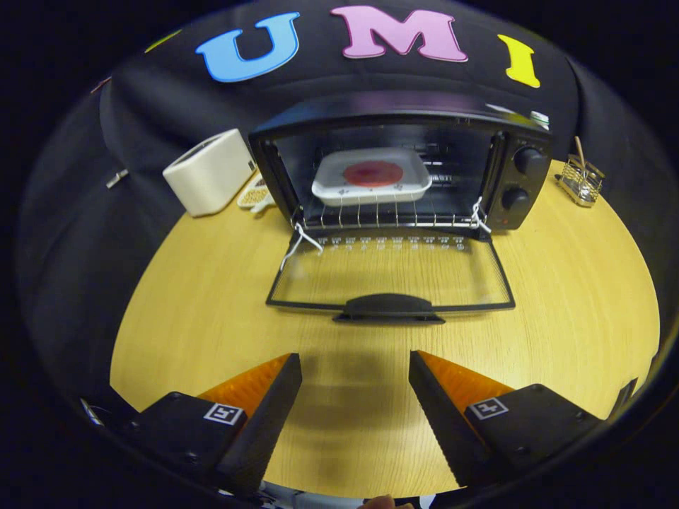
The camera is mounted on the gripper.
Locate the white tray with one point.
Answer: (335, 185)
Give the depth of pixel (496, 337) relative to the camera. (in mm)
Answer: 200
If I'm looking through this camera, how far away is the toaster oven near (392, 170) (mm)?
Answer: 290
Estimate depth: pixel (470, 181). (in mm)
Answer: 266
